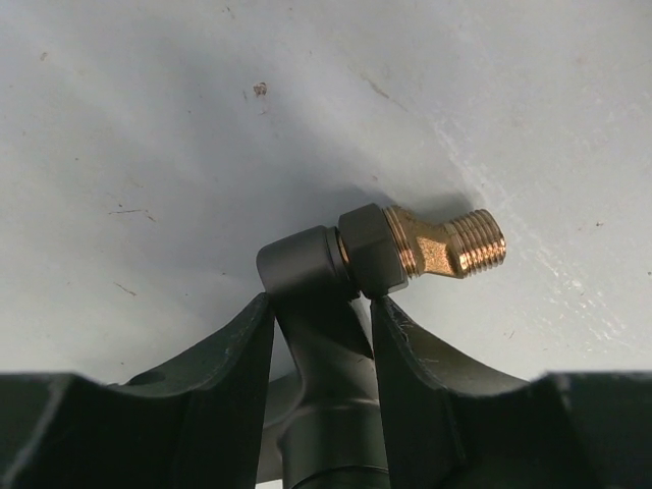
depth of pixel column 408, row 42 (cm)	11.5
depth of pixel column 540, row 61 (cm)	11.5
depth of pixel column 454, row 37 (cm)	11.4
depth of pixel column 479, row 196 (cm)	13.8
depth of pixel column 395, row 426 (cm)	9.9
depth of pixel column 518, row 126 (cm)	12.5
